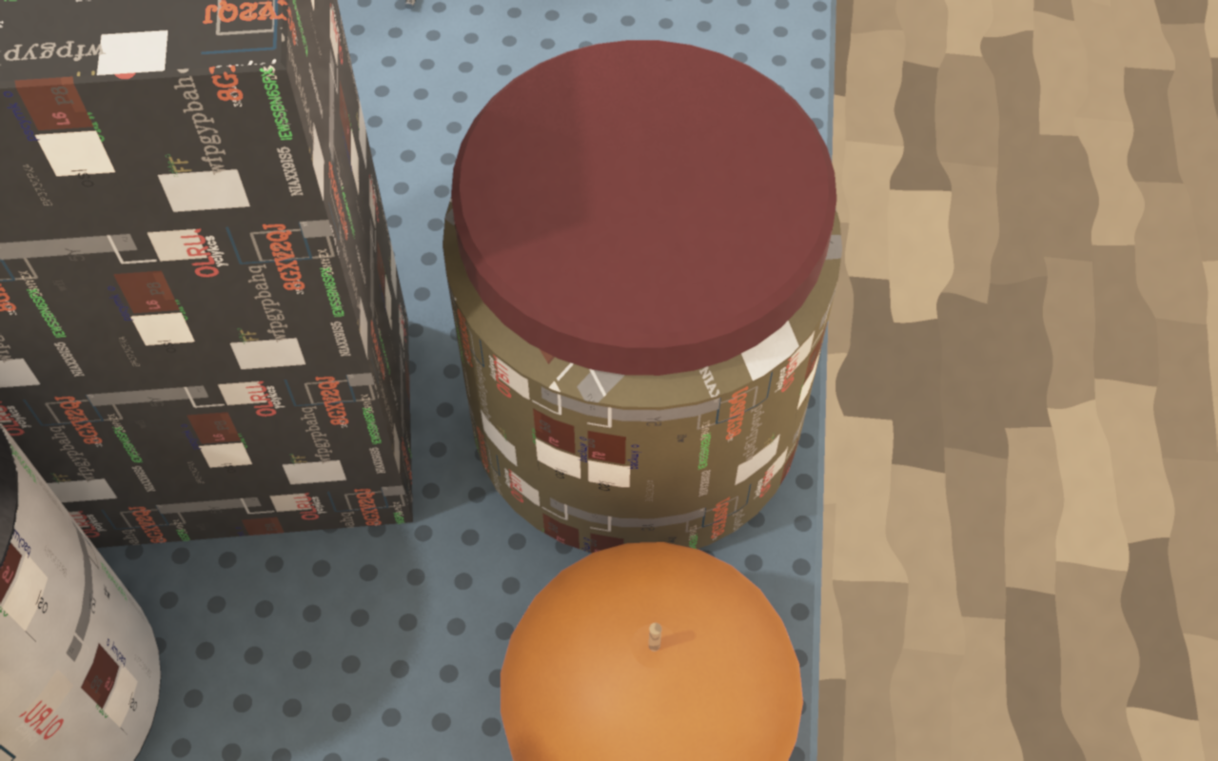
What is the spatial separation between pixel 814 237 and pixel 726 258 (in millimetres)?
19

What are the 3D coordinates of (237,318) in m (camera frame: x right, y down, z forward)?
(-0.075, -0.013, 0.295)

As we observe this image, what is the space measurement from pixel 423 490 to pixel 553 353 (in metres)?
0.103

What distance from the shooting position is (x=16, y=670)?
285 mm

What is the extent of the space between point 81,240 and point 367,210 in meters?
0.080

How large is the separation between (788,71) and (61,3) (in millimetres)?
272

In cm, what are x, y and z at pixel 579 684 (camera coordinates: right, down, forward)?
(-0.6, 6.3, 30.4)

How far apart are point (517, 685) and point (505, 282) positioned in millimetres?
88

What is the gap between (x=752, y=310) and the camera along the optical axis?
0.967 feet

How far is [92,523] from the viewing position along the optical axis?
37.0 cm

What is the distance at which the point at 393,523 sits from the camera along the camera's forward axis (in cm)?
38.6

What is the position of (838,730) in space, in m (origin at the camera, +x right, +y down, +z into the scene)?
(0.184, 0.280, 1.167)

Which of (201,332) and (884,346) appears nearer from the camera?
(201,332)

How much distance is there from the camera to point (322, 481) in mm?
361

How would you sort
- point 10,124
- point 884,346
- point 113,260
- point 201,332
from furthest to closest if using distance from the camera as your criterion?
point 884,346 → point 201,332 → point 113,260 → point 10,124

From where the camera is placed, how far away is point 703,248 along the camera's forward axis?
0.302 meters

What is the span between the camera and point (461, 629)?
0.372m

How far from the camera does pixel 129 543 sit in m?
0.382

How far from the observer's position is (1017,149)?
1463mm

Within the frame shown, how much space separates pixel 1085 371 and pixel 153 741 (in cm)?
112.3

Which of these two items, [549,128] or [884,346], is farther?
[884,346]

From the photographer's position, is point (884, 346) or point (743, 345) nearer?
point (743, 345)

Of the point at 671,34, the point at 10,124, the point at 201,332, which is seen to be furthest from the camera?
the point at 671,34
